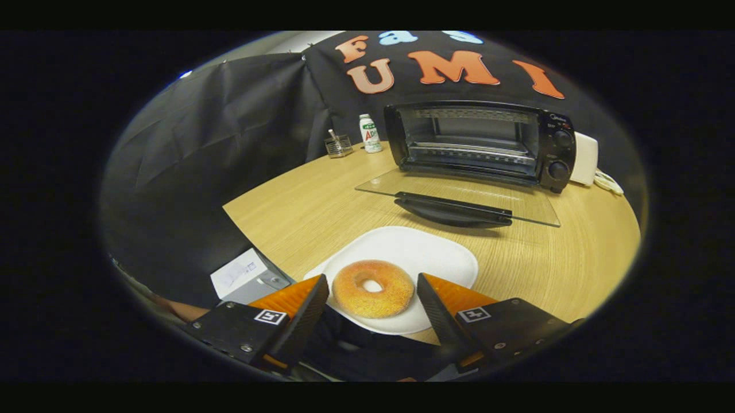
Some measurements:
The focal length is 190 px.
Q: Which has more distance from the camera: the round sugared orange doughnut @ (373, 296) or the tabletop @ (310, 206)?
A: The tabletop
Q: between pixel (444, 210) and pixel (377, 175) which is further from camera
A: Pixel (377, 175)
Q: What's the camera depth reading for the white plate @ (413, 252)?
A: 8.7 inches
Q: Is the camera more than 9 inches away from pixel (377, 217)? True or false?
A: True
